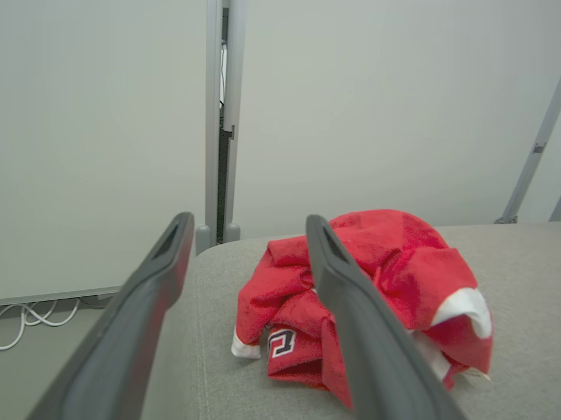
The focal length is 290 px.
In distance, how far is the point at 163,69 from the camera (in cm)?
55.6

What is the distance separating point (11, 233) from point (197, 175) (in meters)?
0.435

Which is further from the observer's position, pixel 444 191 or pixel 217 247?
pixel 444 191

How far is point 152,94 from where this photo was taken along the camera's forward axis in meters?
0.566

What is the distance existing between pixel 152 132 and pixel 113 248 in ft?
1.008

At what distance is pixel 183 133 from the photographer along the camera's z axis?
62.3cm

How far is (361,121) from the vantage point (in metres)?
0.774

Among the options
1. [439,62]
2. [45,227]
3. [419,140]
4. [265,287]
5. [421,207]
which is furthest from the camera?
[421,207]

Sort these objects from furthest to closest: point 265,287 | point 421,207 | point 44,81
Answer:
1. point 421,207
2. point 44,81
3. point 265,287

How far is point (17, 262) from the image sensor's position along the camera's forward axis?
1.959 feet

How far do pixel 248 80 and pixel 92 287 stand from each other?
649mm

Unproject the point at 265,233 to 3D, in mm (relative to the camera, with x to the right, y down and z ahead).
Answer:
(-47, 68, 820)

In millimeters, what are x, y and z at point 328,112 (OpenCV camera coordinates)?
(119, -246, 729)

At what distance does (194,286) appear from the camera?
15.66 inches

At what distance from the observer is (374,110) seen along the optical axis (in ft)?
2.544

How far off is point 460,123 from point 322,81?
0.497 m

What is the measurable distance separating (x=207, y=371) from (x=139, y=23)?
1.961ft

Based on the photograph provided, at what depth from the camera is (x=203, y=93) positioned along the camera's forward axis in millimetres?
605

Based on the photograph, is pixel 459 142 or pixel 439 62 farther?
pixel 459 142

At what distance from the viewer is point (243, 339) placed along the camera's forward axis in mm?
252

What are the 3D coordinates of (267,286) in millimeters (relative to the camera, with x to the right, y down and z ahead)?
(-13, 71, 265)

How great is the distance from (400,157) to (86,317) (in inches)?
38.92

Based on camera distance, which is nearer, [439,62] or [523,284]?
[523,284]
